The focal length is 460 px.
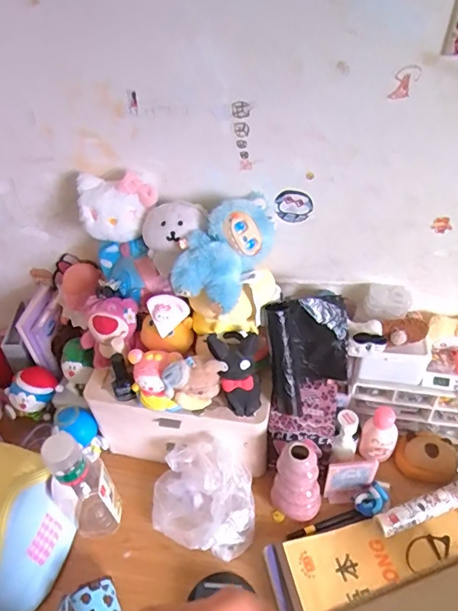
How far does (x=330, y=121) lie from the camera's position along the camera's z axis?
19.70 inches

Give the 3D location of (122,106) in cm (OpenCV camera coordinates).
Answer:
(-12.4, -23.2, 54.0)

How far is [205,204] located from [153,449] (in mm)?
378

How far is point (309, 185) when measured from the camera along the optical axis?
56.3 centimetres

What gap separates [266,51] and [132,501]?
2.033 ft

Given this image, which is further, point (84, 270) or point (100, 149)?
point (84, 270)

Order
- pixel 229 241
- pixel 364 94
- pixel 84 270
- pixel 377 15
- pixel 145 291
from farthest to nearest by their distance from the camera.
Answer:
pixel 84 270 > pixel 145 291 > pixel 229 241 > pixel 364 94 > pixel 377 15

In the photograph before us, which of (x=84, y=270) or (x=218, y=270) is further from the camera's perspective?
(x=84, y=270)

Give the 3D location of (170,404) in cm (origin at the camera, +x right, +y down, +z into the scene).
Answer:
(-7.6, 12.8, 60.1)

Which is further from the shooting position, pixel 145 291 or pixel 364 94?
pixel 145 291

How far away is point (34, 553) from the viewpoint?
1.898 ft

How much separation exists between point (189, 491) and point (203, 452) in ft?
0.209

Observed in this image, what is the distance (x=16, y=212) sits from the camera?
0.693 metres

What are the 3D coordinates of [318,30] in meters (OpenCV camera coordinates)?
(0.086, -0.264, 0.447)

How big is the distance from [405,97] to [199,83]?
217 mm

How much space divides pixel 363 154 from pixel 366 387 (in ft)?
1.106

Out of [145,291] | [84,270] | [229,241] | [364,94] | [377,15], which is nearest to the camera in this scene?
[377,15]

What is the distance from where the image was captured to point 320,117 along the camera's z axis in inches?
19.67

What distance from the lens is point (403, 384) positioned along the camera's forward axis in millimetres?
669

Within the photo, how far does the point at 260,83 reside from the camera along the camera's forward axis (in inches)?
19.26

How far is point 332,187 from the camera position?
56.3 cm

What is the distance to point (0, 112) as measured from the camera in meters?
0.570

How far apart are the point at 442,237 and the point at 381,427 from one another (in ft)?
0.897
